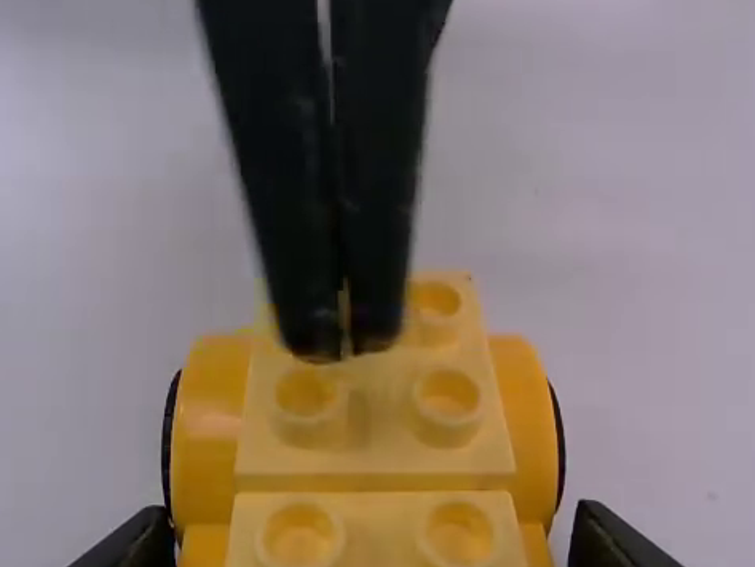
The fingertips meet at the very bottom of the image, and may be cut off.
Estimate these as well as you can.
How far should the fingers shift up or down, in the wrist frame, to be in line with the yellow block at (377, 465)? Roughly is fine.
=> Approximately 23 millimeters up.
